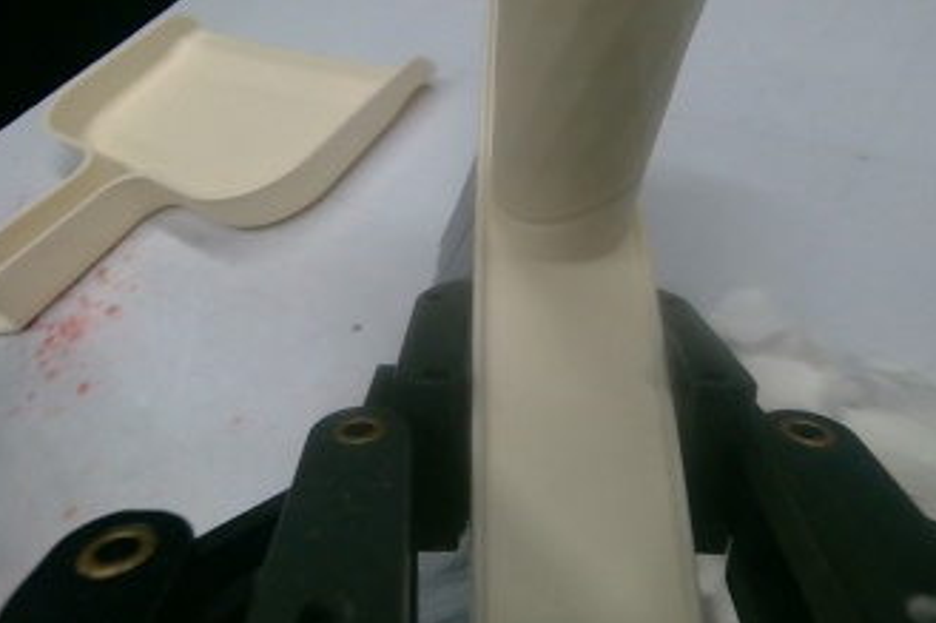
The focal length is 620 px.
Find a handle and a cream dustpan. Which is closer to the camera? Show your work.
Handle: at (1, 283), depth ≈ 21.6 cm
Cream dustpan: at (220, 123), depth ≈ 28.1 cm
Comparison: 21.6 < 28.1
Answer: handle
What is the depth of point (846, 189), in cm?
17.9
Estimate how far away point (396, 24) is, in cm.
29.9
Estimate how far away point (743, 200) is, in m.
0.186
